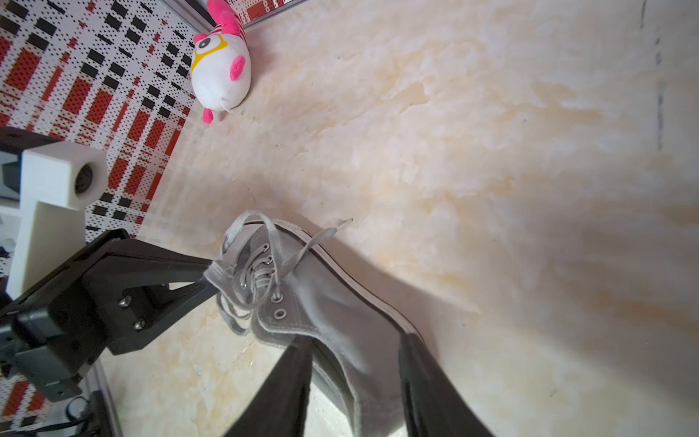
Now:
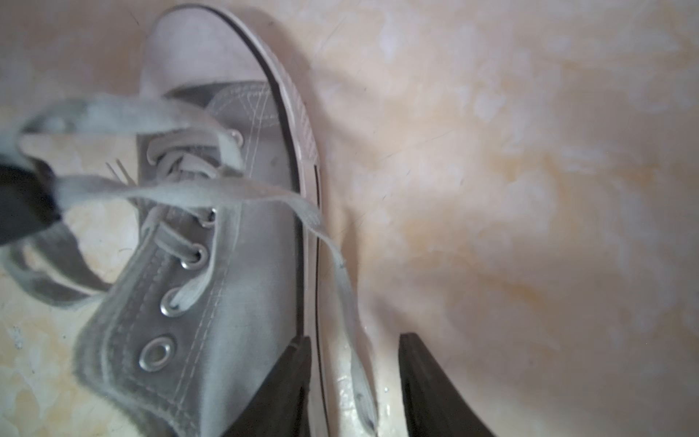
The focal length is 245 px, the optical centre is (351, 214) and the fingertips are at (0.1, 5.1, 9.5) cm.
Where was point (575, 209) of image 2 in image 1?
[469, 218]
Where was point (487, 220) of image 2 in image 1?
[420, 239]
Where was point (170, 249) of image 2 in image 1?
[263, 284]
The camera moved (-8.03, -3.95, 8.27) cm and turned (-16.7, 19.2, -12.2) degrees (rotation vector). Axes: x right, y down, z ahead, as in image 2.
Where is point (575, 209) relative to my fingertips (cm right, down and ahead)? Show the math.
Same point in image 1: (469, 218)
Lens distortion: small
Corrected for the turn = (469, 218) rotated by (16.7, -19.2, 12.2) degrees = (385, 163)
Disparity in x = 385 − 575 = -190 px
Pixels from centre = 385 − 351 = 34 px
Depth = (focal length × move right − pixels from centre × move ahead) ÷ disparity = (245 × (-8.03) − 34 × 8.27) ÷ (-190) = (-1967.35 − 281.18) ÷ (-190) = -2248.53 ÷ (-190) = 11.8 cm
Right of the camera = (x − centre x) × depth ÷ focal length = (575 − 351) × 11.8 ÷ 245 = 10.8 cm
Down from the camera = (y − centre y) × depth ÷ focal length = (209 − 214) × 11.8 ÷ 245 = -0.2 cm
From the fingertips = (right, down, depth) − fingertips = (10.8, -0.2, 11.8) − (0.1, 5.1, 9.5) = (10.7, -5.3, 2.3) cm
Is that point where the fingertips would close? no
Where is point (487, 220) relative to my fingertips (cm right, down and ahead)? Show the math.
Same point in image 1: (420, 239)
Lens distortion: small
Corrected for the turn = (420, 239) rotated by (16.7, -19.2, 12.2) degrees = (337, 172)
Disparity in x = 337 − 487 = -150 px
Pixels from centre = 337 − 351 = -14 px
Depth = (focal length × move right − pixels from centre × move ahead) ÷ disparity = (245 × (-8.03) − (-14) × 8.27) ÷ (-150) = (-1967.35 − (-115.78)) ÷ (-150) = -1851.57 ÷ (-150) = 12.3 cm
Right of the camera = (x − centre x) × depth ÷ focal length = (487 − 351) × 12.3 ÷ 245 = 6.8 cm
Down from the camera = (y − centre y) × depth ÷ focal length = (220 − 214) × 12.3 ÷ 245 = 0.3 cm
From the fingertips = (right, down, depth) − fingertips = (6.8, 0.3, 12.3) − (0.1, 5.1, 9.5) = (6.7, -4.8, 2.8) cm
Is that point where the fingertips would close? no
